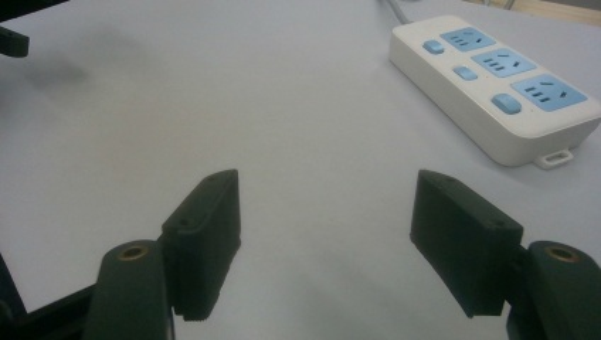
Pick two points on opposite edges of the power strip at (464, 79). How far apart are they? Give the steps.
Physical size ≈ 16.1 cm
Endpoints: (393, 36), (572, 146)
Size in the image = √((572 − 393)² + (146 − 36)²) = 210 px
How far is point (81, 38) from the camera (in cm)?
38.7
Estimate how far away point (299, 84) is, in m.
0.290
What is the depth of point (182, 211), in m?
0.074
